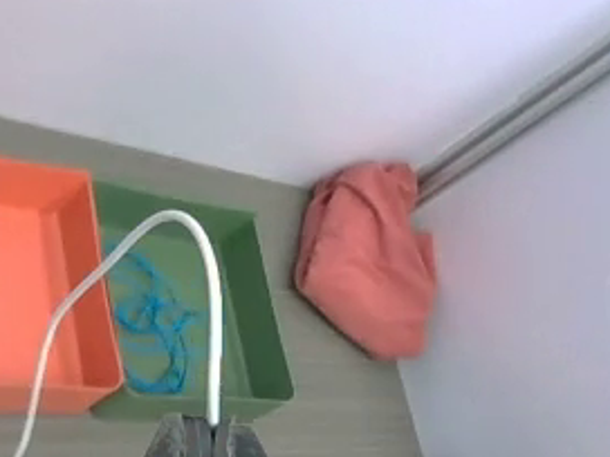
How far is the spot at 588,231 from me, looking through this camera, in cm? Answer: 92.5
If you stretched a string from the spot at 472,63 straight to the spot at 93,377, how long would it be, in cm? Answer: 49.3
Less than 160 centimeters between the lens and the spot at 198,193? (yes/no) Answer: Yes.
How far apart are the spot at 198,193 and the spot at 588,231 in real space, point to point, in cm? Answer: 40.1
